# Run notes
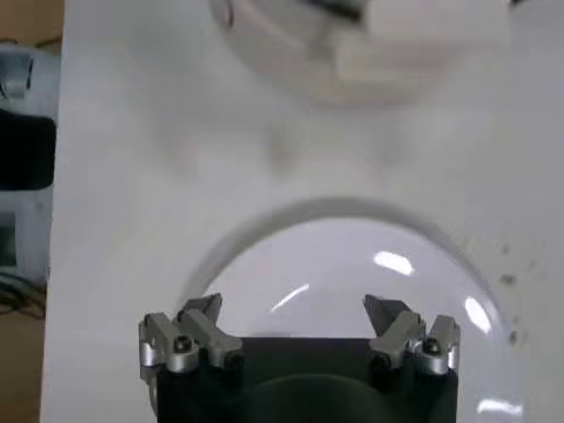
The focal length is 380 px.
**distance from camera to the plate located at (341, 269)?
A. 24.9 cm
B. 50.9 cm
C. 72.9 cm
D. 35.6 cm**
D.

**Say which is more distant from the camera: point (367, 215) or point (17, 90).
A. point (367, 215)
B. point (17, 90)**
B.

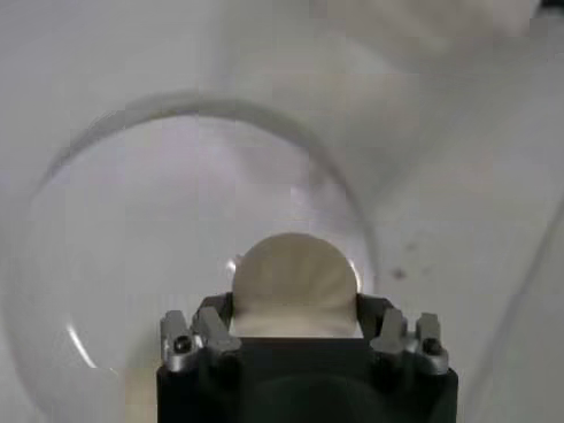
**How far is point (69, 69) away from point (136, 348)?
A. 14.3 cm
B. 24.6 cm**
B.

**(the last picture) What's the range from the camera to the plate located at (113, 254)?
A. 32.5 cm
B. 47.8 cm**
A.

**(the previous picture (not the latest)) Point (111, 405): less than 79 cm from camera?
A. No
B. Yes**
B.

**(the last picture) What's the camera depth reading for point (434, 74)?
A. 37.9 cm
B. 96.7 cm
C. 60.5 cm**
A.

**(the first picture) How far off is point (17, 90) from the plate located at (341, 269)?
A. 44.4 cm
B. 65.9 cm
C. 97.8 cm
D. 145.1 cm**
C.

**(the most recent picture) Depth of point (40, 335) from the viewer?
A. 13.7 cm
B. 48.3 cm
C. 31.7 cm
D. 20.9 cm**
C.

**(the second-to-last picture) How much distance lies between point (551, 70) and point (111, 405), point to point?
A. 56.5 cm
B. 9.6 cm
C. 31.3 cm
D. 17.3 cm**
A.

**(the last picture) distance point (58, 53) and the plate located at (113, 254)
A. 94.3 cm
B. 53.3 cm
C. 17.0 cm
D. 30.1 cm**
C.

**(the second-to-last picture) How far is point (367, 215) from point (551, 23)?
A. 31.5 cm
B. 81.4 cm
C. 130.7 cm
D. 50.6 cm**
A.

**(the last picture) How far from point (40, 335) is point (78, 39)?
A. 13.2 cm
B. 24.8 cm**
B.

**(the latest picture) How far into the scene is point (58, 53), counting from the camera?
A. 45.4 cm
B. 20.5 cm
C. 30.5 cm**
C.

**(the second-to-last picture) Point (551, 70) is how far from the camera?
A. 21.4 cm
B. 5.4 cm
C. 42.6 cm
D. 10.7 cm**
C.

